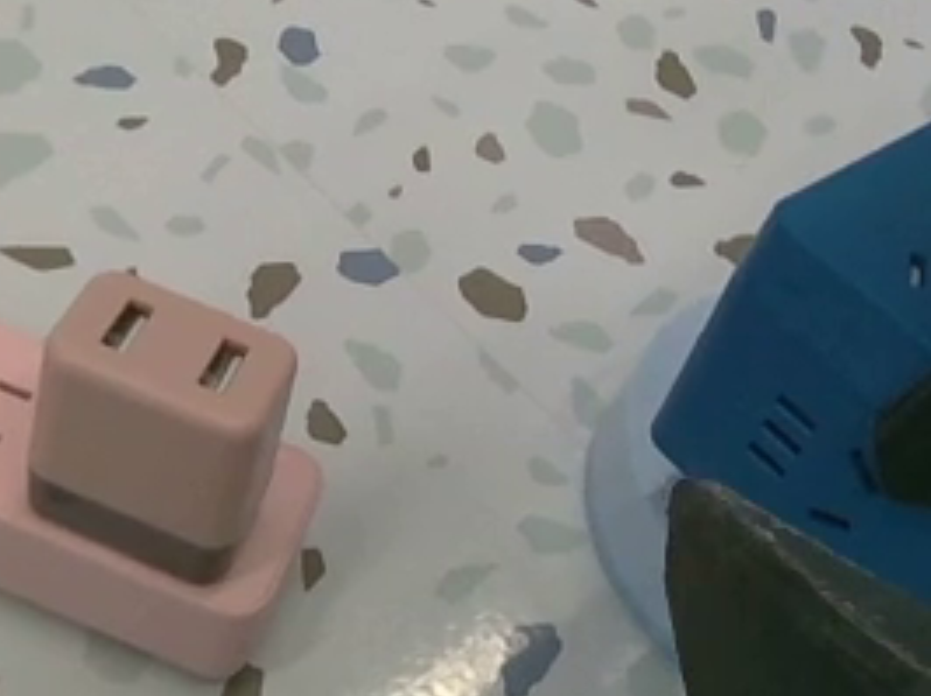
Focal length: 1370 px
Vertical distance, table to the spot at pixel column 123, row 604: 2.3 cm
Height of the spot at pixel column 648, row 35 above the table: 0.0 cm
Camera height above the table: 26.5 cm
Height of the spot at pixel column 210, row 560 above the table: 4.1 cm
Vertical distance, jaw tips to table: 13.4 cm
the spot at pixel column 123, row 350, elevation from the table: 7.6 cm
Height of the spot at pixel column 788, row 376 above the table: 9.5 cm
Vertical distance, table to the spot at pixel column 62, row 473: 5.0 cm
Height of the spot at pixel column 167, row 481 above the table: 5.9 cm
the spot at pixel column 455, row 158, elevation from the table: 0.0 cm
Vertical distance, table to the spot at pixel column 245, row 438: 7.4 cm
